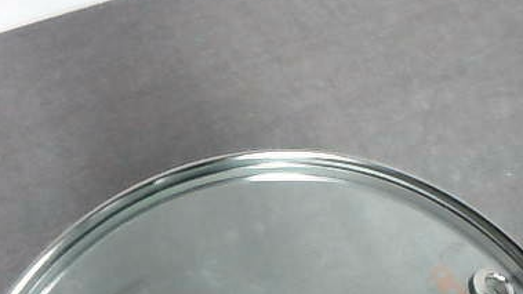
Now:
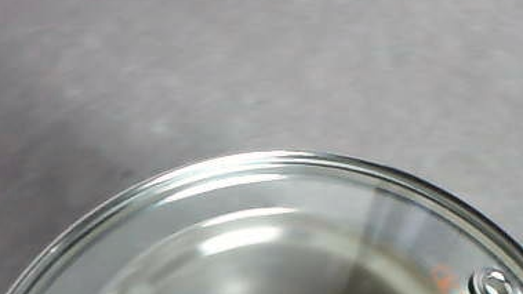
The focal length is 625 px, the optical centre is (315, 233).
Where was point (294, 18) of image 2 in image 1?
out of view
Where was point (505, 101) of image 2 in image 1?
out of view
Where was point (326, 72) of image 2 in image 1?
out of view
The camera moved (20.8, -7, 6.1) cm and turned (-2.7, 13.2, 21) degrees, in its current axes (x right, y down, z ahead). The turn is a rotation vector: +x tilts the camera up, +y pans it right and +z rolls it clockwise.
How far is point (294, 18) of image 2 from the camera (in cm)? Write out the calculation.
Match in image 1: out of view, so can't triangulate
Depth ≈ 47.2 cm
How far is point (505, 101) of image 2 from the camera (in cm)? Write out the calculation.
Match in image 1: out of view, so can't triangulate
Depth ≈ 46.7 cm
